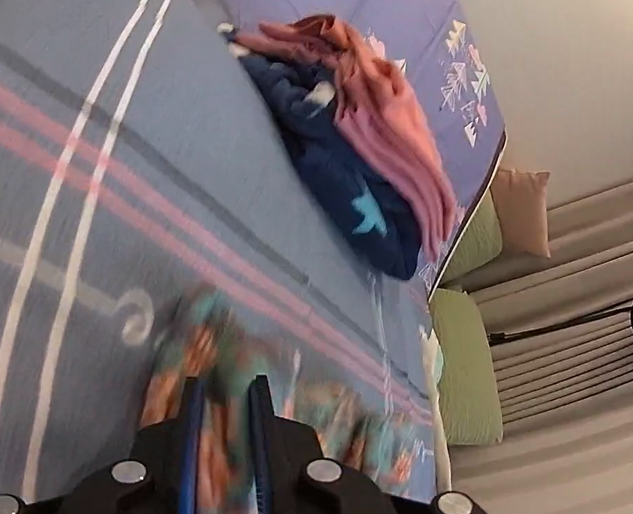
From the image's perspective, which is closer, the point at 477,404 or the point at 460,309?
the point at 477,404

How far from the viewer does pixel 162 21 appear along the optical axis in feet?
0.685

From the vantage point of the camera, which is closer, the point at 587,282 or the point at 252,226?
the point at 252,226

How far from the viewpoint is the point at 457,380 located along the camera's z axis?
122.5cm

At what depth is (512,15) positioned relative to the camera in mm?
1100

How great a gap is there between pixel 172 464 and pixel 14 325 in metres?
0.051

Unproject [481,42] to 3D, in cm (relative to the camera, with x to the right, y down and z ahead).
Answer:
(55.7, -67.8, 117.7)

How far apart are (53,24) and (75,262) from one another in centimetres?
11.6

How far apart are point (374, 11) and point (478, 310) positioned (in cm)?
121.8

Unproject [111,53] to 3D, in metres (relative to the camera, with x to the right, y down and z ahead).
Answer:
(-0.086, -0.093, 0.160)

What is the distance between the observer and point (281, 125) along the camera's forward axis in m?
0.314

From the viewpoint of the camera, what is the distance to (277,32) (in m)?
0.407

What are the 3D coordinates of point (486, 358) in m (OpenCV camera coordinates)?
(0.580, 0.324, 1.329)

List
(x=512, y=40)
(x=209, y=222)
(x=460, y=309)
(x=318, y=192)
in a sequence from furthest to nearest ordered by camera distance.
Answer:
(x=460, y=309) → (x=512, y=40) → (x=318, y=192) → (x=209, y=222)

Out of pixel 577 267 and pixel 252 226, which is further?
pixel 577 267

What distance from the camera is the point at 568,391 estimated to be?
126.4 centimetres

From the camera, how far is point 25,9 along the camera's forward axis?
0.129 meters

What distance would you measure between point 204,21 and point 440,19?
3.192 ft

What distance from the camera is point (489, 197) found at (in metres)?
1.426

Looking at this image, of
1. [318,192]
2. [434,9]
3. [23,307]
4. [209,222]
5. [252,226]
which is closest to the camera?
[23,307]

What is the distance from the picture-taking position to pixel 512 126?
4.643 feet

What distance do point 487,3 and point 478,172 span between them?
0.546 meters

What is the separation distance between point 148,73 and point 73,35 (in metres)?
0.041
